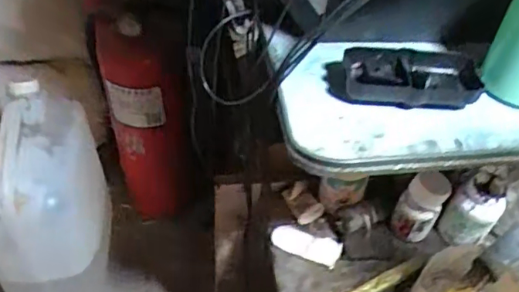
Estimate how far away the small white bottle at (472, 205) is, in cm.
56.5
